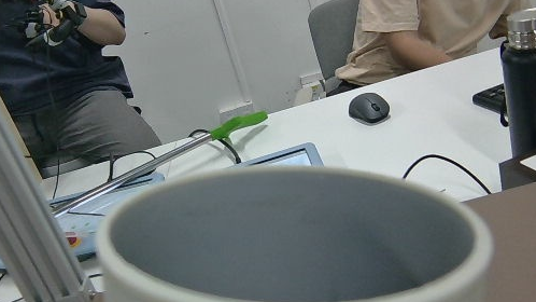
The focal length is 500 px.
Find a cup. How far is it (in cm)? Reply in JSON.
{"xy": [255, 279], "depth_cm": 15.2}
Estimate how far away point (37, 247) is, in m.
0.513
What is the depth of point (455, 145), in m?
0.834
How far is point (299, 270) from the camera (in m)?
0.155
